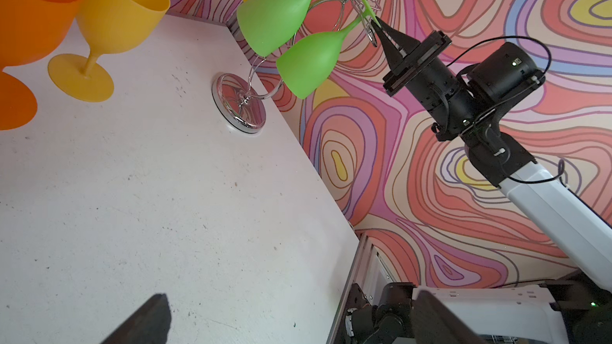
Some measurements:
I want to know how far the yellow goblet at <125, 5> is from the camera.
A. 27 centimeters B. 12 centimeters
A
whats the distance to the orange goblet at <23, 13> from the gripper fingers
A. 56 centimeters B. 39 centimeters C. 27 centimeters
C
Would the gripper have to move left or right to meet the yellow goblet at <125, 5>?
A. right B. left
B
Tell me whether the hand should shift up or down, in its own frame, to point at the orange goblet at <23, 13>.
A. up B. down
A
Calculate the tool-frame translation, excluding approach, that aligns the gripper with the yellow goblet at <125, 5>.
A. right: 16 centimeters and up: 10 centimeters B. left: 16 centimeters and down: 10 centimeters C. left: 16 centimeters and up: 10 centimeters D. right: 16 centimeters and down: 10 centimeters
C
